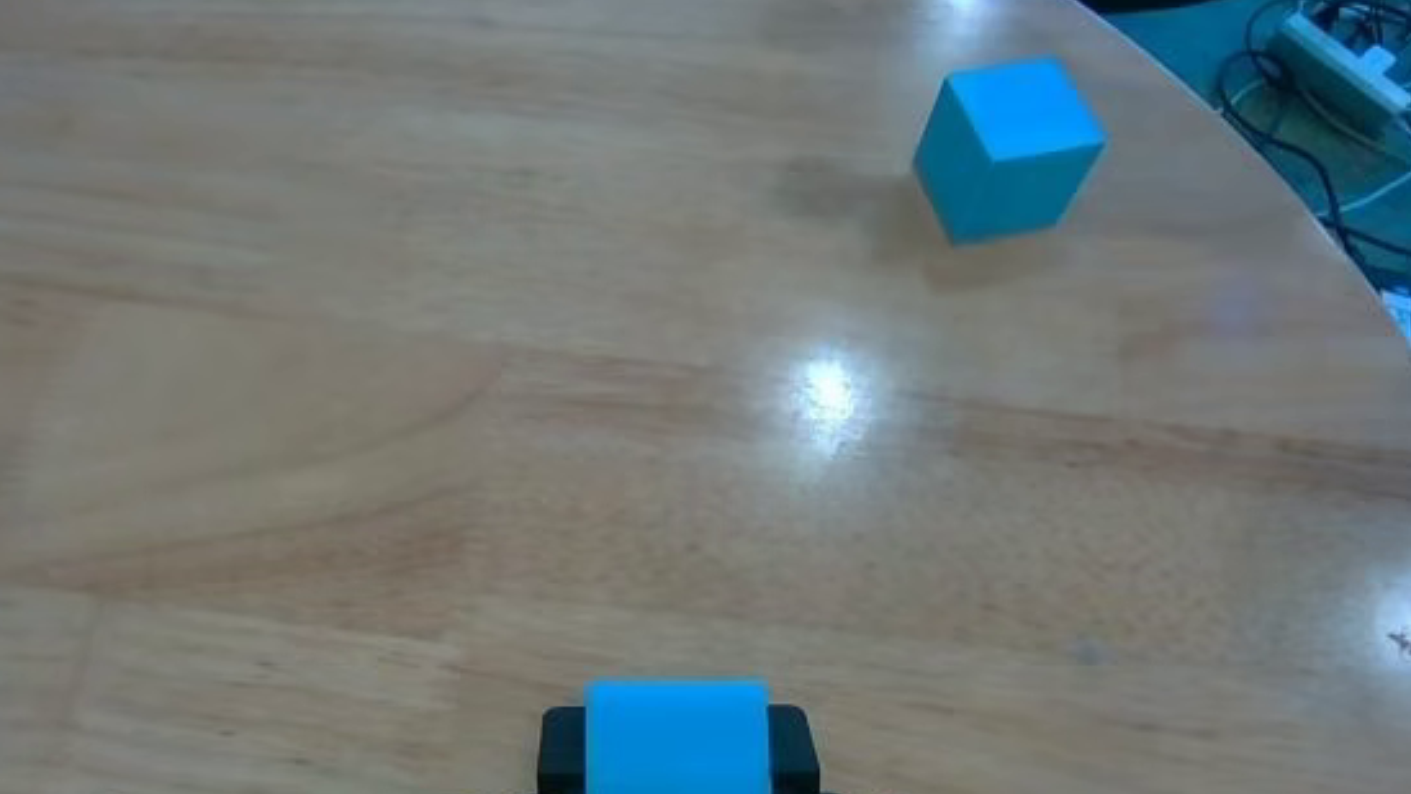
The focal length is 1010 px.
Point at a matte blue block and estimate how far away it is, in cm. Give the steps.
Pixel: (1011, 150)
Edges: (915, 167), (1102, 129)
Apparent span = sqrt((1102 - 915)^2 + (167 - 129)^2) = 191 px
Real span ≈ 4.6 cm
Distance from the camera = focal length * real span / apparent span = 1010 * 4.6 / 191 = 24.3 cm
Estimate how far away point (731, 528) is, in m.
0.227
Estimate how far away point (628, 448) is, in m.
0.236
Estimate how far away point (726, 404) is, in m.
0.241
